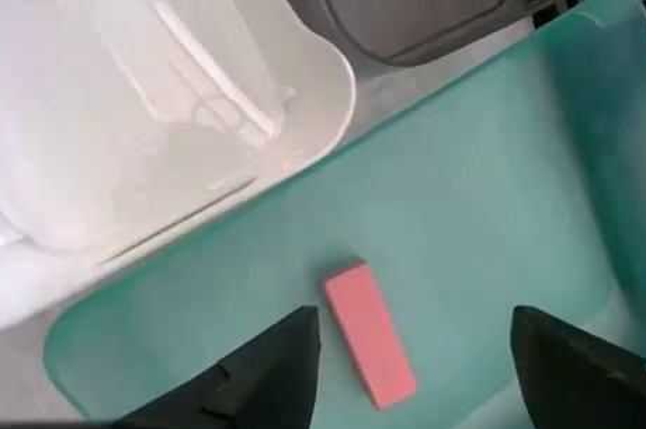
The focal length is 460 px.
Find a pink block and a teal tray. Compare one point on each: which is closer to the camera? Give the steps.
Pink block: pixel (370, 335), depth ~ 22.7 cm
Teal tray: pixel (538, 195), depth ~ 25.7 cm
Comparison: 22.7 < 25.7
Closer: pink block
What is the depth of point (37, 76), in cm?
17.7
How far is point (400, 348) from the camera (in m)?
0.233
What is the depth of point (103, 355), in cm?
20.2
